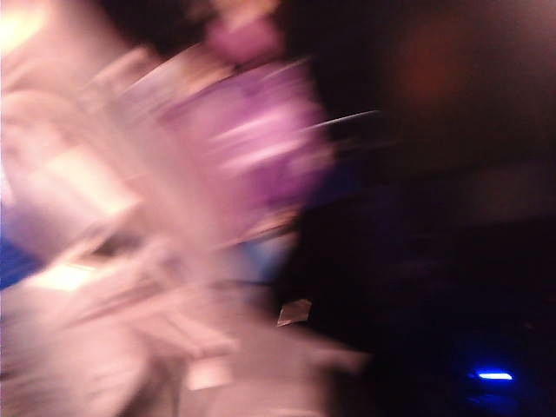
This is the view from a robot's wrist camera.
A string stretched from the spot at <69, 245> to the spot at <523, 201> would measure 500 millimetres.
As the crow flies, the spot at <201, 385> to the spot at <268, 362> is 35 millimetres.
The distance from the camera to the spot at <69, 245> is 161 millimetres.
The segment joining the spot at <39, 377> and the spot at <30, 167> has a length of 77 millimetres.
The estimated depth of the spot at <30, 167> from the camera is 154 millimetres.
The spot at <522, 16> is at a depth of 345 millimetres.
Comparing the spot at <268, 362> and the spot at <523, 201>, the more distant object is the spot at <523, 201>.
